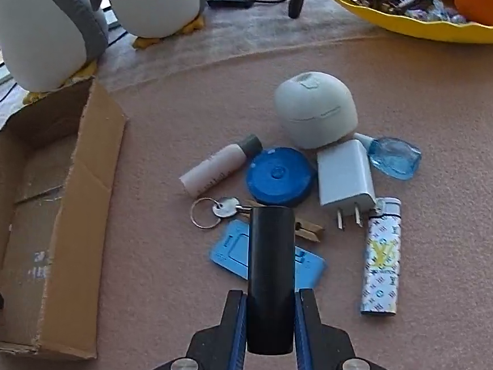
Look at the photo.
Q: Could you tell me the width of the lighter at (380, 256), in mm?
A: Something like 24 millimetres.
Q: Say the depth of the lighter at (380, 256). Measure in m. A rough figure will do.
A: Around 0.22 metres.
